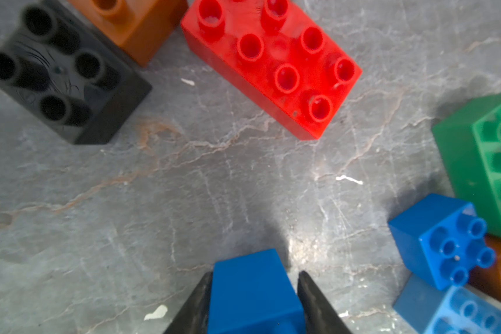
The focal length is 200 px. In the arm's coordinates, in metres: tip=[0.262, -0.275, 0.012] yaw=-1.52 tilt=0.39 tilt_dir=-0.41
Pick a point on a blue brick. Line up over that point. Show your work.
Blue brick: at (251, 304)
Spot straight below the gripper: (252, 271)
Gap right in the picture: about -0.006 m
Gap up in the picture: about 0.009 m, after correcting for the viewing angle (in raw pixels, the point is below the landing spot)
Picture right, in the arm's axes = (cos(yaw), sin(yaw)) = (cos(-1.52), sin(-1.52)) = (0.051, -0.999)
Picture up, in the arm's axes = (-sin(yaw), cos(yaw)) = (0.999, 0.051)
Move = gap right * picture right + gap up * picture up = -0.006 * (0.051, -0.999) + 0.009 * (0.999, 0.051) = (0.009, 0.006) m
Target = tip + move = (0.262, -0.275) + (0.009, 0.006) = (0.271, -0.269) m
Length of the move = sqrt(0.009^2 + 0.006^2) = 0.011 m
Lined up already (within 0.02 m)? 0.011 < 0.02, so yes
